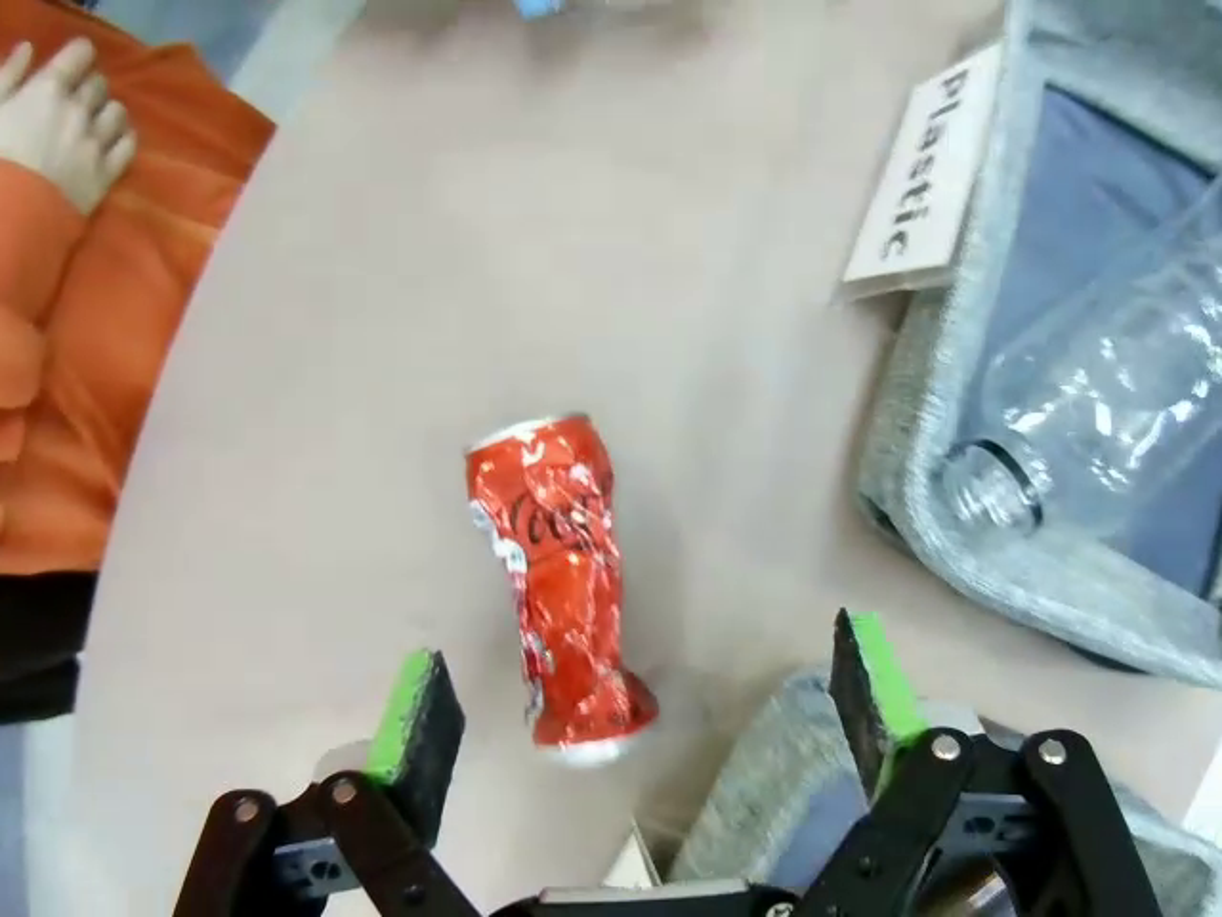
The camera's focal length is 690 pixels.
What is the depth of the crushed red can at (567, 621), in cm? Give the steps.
Real size ≈ 12.5 cm
Endpoints: (529, 423), (594, 762)
Size in the image = √((594 − 529)² + (762 − 423)²) = 345 px
Depth = focal length × real size / size in the image = 690 × 12.5 / 345 = 25.0 cm
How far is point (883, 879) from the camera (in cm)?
7.0
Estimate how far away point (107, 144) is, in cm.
27.2
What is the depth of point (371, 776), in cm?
10.3
